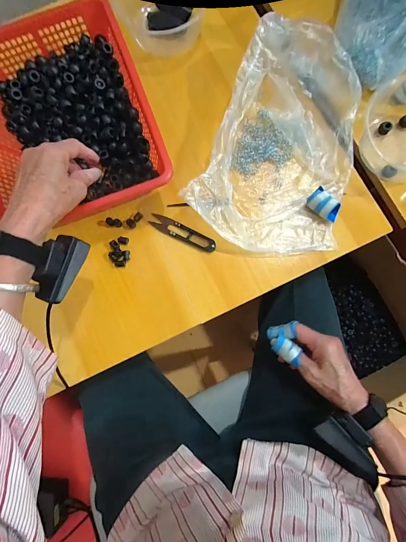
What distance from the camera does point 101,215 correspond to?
0.40 metres

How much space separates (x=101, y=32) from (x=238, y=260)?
39.0 centimetres

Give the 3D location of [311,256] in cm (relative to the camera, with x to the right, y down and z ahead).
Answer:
(15.0, -2.0, 37.4)

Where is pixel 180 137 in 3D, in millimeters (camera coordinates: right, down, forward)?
(-35, -203, 414)

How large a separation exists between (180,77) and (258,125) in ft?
0.50

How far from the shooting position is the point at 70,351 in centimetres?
36.8

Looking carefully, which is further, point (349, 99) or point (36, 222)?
point (349, 99)

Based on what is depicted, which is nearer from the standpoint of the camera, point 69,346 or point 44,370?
point 44,370

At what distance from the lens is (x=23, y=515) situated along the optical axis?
0.18 m

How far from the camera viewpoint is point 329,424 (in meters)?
0.32

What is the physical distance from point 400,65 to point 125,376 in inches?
23.91

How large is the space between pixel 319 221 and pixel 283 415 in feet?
0.90

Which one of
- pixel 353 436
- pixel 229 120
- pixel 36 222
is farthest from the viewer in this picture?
pixel 229 120

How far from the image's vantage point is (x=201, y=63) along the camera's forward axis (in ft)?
1.42

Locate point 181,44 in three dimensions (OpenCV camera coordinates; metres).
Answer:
(-0.035, -0.366, 0.438)

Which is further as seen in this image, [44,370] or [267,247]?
[267,247]

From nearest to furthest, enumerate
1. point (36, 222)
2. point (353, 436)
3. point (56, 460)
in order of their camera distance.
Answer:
point (36, 222)
point (353, 436)
point (56, 460)

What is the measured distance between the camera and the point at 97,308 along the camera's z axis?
379mm

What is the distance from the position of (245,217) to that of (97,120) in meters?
0.25

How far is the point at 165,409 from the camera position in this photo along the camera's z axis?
17.45 inches

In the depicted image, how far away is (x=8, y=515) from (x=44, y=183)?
0.853ft

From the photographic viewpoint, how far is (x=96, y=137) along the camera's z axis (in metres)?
0.39

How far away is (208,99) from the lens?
16.69 inches
